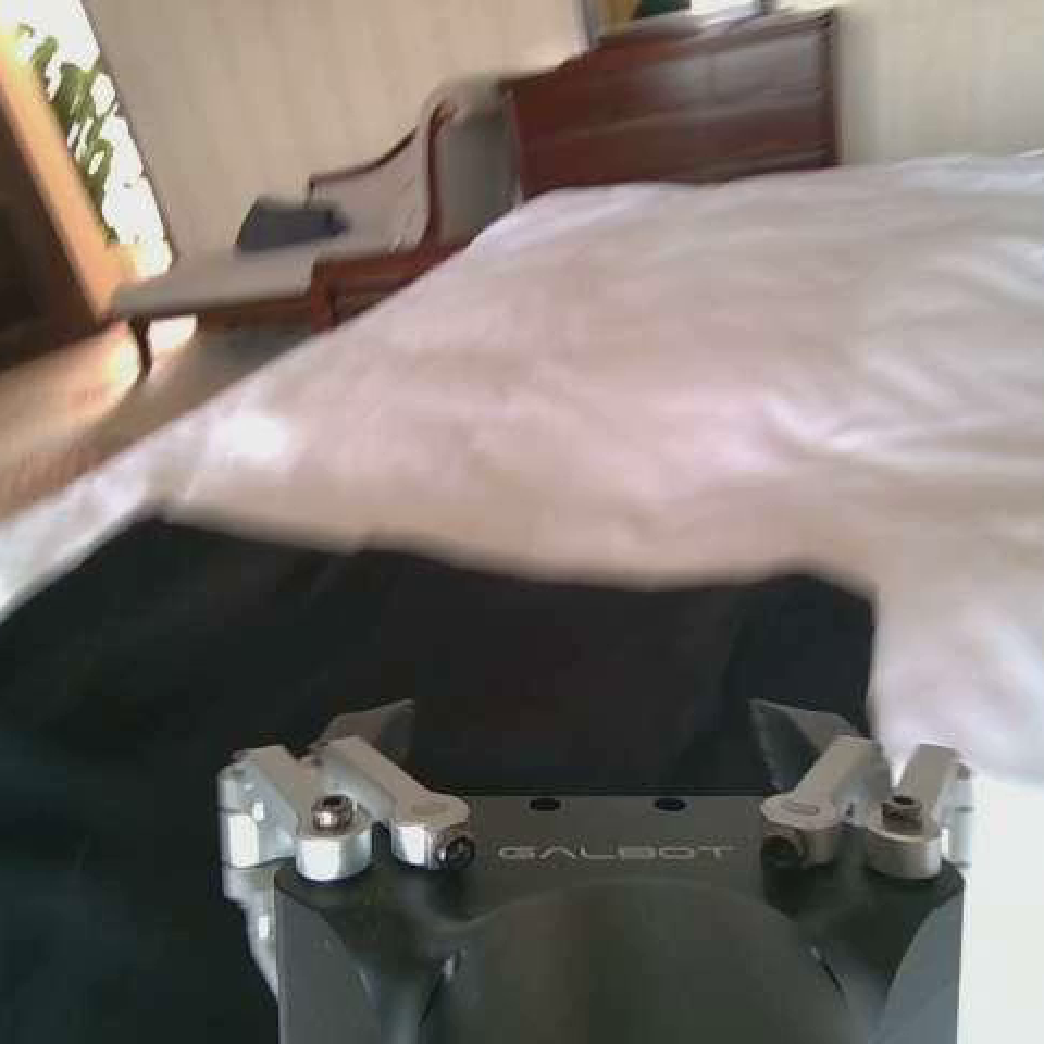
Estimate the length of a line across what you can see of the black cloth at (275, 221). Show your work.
Actual span ≈ 43.7 cm
Endpoints: (239, 228), (337, 210)
Span in pixels = √((337 − 239)² + (228 − 210)²) = 100 px
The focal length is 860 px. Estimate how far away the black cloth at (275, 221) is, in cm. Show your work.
Distance = focal length × actual span ÷ span in pixels = 860 × 43.7 ÷ 100 = 375.8 cm
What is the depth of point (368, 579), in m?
0.472
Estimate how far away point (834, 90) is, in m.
2.702
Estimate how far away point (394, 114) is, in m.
3.622
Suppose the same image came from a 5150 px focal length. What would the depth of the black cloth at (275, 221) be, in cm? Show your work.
Distance = focal length × actual span ÷ span in pixels = 5150 × 43.7 ÷ 100 = 2250.6 cm
